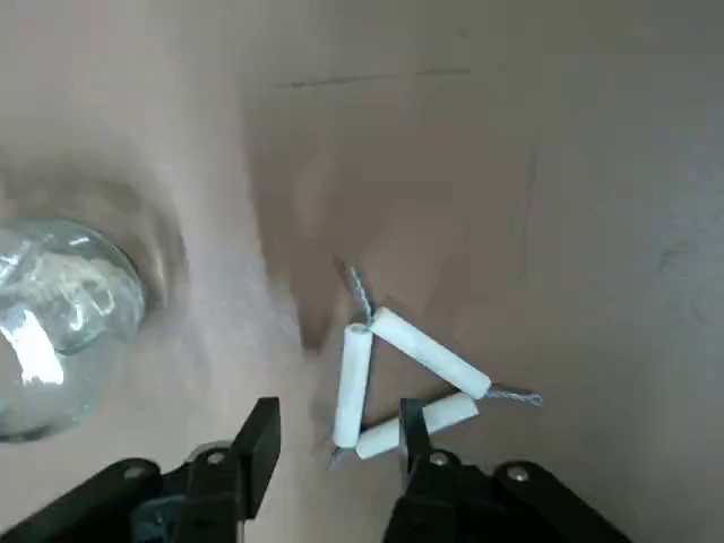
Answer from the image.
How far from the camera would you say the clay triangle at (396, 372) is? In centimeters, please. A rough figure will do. 19 centimeters from the camera.
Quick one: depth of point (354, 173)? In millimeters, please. Depth: 159 millimeters.
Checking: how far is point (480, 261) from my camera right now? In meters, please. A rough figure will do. The camera is 0.17 meters from point (480, 261).
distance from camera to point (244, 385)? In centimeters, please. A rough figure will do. It's roughly 20 centimeters from the lens.
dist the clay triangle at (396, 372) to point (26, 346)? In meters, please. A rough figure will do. I'd say 0.13 meters.
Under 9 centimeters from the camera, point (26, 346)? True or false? false
